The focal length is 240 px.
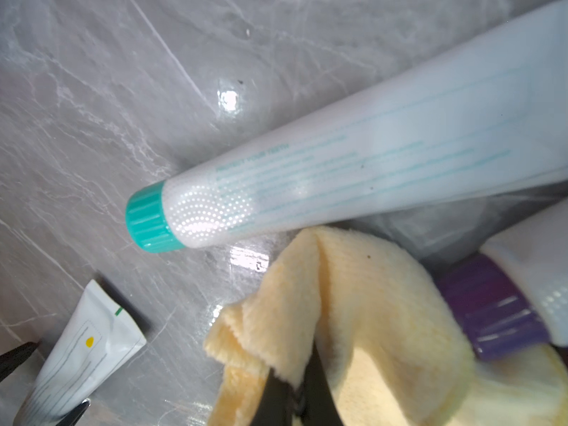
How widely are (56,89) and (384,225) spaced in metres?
0.172

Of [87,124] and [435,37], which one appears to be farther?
[87,124]

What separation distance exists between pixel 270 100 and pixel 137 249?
0.109 meters

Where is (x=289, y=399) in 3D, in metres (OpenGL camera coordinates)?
(0.002, -0.048, -0.067)

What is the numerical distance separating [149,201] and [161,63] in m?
0.058

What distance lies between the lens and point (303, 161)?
7.7cm

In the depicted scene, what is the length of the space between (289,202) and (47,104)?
14.5cm

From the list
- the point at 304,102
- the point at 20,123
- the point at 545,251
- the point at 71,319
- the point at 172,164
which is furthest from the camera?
the point at 71,319

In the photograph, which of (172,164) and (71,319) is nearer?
(172,164)

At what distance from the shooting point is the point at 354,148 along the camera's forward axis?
0.073 m

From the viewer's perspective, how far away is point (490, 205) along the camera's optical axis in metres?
0.083

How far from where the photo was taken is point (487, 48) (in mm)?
67

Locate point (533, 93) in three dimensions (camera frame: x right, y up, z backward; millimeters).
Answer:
(73, 33, -65)

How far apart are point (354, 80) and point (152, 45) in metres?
0.087

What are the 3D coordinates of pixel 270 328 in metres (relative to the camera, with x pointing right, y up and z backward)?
(-0.004, -0.032, -0.072)

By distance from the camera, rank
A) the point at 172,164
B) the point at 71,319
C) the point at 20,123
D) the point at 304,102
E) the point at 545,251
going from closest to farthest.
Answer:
the point at 545,251, the point at 304,102, the point at 172,164, the point at 20,123, the point at 71,319

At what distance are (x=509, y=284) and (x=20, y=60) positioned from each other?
22.9 cm

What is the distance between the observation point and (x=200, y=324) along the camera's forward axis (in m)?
0.144

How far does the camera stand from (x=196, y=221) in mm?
88

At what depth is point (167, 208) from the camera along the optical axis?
8.9 centimetres

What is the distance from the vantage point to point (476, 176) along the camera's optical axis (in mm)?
73

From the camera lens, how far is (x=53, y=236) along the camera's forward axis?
16.1cm

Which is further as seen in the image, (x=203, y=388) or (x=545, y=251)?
(x=203, y=388)
